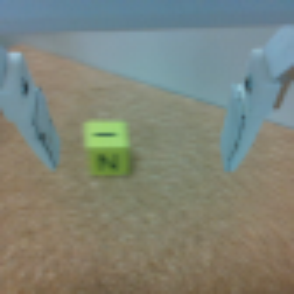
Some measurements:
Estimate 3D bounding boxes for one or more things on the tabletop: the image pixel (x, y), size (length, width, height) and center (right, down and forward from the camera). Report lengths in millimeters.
yellow-green letter cube: [106, 152], [38, 31, 35], [-35, 3, 326] mm

